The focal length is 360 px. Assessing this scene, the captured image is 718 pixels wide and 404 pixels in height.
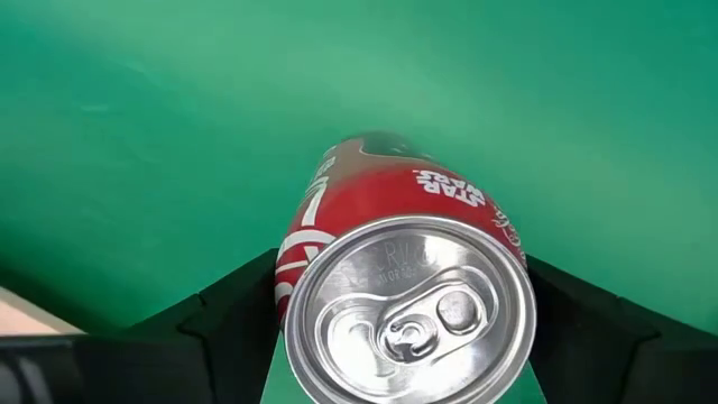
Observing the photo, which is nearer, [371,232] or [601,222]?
[371,232]

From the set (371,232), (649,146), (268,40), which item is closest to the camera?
(371,232)

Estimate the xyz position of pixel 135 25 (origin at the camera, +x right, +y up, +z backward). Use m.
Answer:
(-0.190, 0.148, -0.297)

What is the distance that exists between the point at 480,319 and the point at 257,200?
0.828 feet

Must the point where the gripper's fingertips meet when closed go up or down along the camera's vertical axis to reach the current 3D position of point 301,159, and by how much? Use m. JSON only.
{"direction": "up", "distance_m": 0.053}

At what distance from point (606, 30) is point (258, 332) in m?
0.28

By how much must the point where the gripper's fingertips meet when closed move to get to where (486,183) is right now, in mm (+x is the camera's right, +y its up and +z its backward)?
(78, 33, -152)

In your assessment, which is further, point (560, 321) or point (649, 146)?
point (649, 146)

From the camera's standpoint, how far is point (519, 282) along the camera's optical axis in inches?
2.81

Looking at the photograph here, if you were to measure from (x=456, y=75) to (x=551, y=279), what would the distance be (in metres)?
0.21

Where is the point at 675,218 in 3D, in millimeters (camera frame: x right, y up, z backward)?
(209, -10, -241)

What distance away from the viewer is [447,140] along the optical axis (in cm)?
26.4

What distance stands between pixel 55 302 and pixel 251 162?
9.76 inches

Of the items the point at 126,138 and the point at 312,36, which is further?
the point at 126,138

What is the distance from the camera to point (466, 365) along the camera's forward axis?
0.07 metres

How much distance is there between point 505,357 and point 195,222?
0.29m

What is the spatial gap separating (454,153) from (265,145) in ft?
0.48

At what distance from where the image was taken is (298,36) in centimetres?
27.5

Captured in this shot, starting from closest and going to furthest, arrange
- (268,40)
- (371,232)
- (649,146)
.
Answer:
(371,232)
(649,146)
(268,40)

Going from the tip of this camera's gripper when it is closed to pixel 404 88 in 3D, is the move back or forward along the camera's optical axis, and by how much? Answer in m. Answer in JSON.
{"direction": "forward", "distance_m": 0.156}

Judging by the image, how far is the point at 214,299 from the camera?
0.07 m

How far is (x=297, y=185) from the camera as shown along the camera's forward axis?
28.9 centimetres

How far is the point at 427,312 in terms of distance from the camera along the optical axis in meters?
0.07

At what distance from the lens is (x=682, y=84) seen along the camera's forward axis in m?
0.23

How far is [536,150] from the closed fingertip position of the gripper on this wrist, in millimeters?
190

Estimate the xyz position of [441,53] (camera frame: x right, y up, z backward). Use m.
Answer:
(0.055, 0.107, -0.258)

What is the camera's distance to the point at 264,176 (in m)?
0.29
